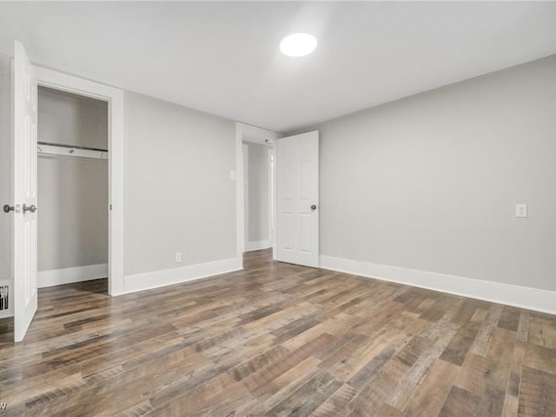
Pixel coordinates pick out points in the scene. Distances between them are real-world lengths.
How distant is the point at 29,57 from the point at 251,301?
2.92 metres

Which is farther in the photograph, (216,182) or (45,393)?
(216,182)

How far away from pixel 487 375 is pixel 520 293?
4.89 ft

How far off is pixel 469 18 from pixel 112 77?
9.87ft

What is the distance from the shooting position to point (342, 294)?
286cm

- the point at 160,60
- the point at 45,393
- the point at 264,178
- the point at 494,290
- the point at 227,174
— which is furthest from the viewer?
the point at 264,178

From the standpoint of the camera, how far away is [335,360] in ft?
5.35

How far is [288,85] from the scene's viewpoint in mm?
2834

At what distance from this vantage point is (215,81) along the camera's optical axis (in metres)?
2.69

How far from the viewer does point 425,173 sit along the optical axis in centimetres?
313

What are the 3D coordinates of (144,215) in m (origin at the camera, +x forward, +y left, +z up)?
(2.97, 1.54, -0.08)

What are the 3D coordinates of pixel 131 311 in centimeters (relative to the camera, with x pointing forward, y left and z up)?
(231, 131, -92)

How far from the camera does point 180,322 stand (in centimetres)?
210

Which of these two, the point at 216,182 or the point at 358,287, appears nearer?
the point at 358,287

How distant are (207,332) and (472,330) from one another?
1977 mm

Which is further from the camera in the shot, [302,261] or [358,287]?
[302,261]

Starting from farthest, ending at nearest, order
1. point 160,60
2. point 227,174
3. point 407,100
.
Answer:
point 227,174
point 407,100
point 160,60

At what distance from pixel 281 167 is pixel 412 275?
8.21 feet

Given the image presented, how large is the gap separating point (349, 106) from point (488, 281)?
2452mm

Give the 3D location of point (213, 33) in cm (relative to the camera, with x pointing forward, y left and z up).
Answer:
(195, 48, 130)

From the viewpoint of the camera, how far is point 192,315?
224 cm

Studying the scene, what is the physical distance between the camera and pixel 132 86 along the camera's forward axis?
9.05 ft

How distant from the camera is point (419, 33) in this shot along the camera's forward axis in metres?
2.02
